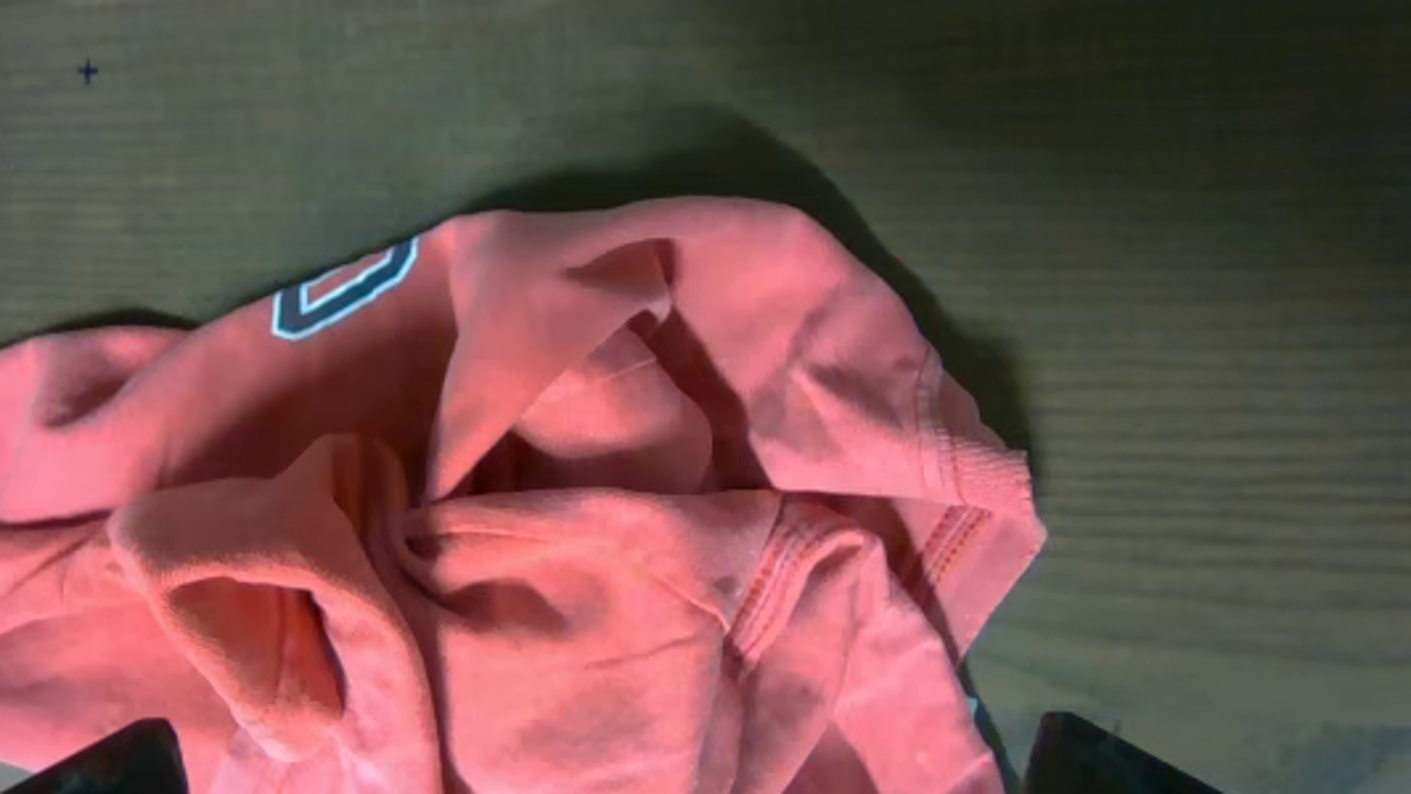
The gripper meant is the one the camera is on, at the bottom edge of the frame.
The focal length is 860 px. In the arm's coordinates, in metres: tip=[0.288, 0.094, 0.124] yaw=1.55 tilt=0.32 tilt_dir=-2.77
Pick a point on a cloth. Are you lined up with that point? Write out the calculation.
Cloth: pixel (533, 533)
Going straight down, the gripper lands at: (651, 585)
Error right in the picture ≈ -0.024 m
Error up in the picture ≈ 0.010 m
Picture right, in the arm's axes = (cos(yaw), sin(yaw)) = (cos(1.55), sin(1.55)) = (0.021, 1.000)
Picture up, in the arm's axes = (-sin(yaw), cos(yaw)) = (-1.000, 0.021)
Move = error right × picture right + error up × picture up = -0.024 × (0.021, 1.000) + 0.010 × (-1.000, 0.021) = (-0.011, -0.024) m
Target = tip + move = (0.288, 0.094) + (-0.011, -0.024) = (0.277, 0.070) m
Distance to move = √((-0.011)² + (-0.024)²) = 0.026 m
Lined up (within 0.02 m)? 0.026 ≥ 0.02, so no
